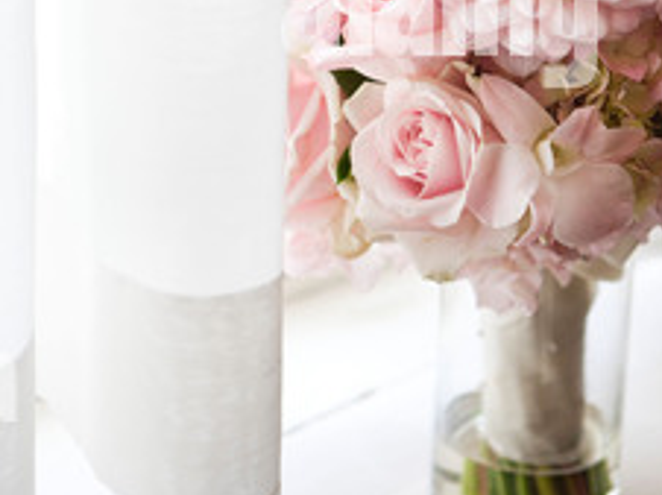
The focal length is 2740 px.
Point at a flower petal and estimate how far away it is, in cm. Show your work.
Pixel: (502, 185)
Endpoints: (490, 224), (517, 144)
Size in the image = √((517 − 490)² + (224 − 144)²) = 84 px
Physical size ≈ 3.1 cm
Depth = focal length × physical size / size in the image = 2740 × 3.1 / 84 = 101.1 cm
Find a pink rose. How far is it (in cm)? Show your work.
Pixel: (314, 174)
Endpoints: (306, 65), (317, 270)
Size in the image = √((317 − 306)² + (270 − 65)²) = 205 px
Physical size ≈ 8.2 cm
Depth = focal length × physical size / size in the image = 2740 × 8.2 / 205 = 109.6 cm
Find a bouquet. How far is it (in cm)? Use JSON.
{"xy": [540, 68], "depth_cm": 104.0}
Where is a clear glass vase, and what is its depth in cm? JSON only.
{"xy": [531, 417], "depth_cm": 119.0}
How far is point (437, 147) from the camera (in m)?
1.033
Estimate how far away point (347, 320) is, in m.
1.382
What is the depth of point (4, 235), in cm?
98.5
